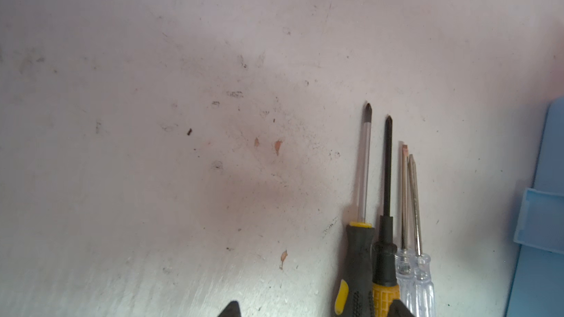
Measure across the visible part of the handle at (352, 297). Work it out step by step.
True size: about 2.2 cm
Opposite edges: (336, 296), (372, 299)
Size in pixels = sqrt((372 - 336)^2 + (299 - 296)^2) = 36 px
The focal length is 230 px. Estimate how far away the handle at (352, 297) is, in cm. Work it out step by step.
Depth = focal length * true size / size in pixels = 230 * 2.2 / 36 = 14.1 cm
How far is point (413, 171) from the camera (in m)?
0.170
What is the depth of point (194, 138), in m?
0.121
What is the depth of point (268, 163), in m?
0.136
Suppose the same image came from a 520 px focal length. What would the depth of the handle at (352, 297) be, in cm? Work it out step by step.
Depth = focal length * true size / size in pixels = 520 * 2.2 / 36 = 31.8 cm
